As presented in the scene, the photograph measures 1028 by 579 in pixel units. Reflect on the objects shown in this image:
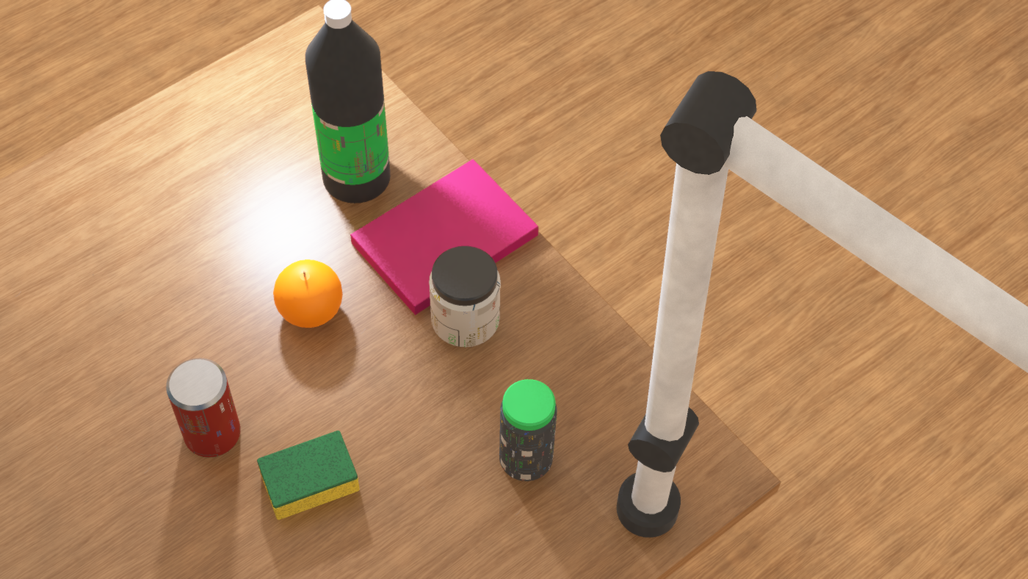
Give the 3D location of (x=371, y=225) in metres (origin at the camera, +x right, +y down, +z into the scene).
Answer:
(-0.178, -0.079, 1.906)

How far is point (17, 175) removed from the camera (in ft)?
6.44

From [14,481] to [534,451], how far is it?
1.953 feet

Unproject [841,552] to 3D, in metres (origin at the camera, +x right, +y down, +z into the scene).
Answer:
(0.528, 0.425, 2.459)

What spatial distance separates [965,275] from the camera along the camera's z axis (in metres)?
1.13

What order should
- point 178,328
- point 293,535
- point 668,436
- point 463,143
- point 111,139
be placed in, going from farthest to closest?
point 463,143
point 111,139
point 178,328
point 293,535
point 668,436

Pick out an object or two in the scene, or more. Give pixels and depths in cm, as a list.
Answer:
- can [203,407]: 165.3 cm
- sponge [308,475]: 170.1 cm

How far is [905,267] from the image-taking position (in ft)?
3.70

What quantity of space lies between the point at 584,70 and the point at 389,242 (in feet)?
3.95

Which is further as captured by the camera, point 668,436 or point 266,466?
point 266,466

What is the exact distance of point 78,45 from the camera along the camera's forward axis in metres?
3.01

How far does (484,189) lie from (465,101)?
104.1 cm

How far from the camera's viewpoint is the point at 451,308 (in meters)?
1.76

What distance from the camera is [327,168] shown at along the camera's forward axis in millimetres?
1908

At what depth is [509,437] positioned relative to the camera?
1.66 metres

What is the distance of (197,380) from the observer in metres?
1.67

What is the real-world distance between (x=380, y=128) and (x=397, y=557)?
1.716 ft

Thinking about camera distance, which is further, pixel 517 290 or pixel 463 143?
pixel 463 143
